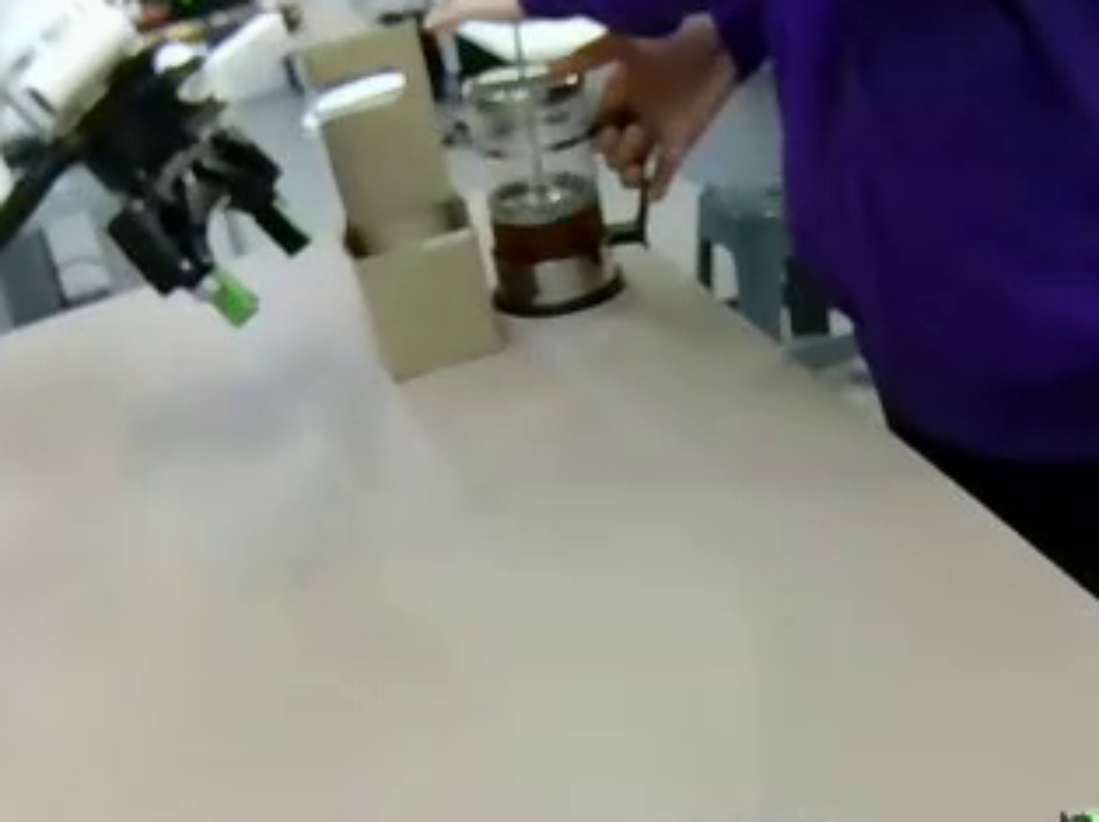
the dark drink observed depth: 0.91 m
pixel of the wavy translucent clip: wavy translucent clip not visible
pot in view: true
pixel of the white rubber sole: no white rubber sole in view
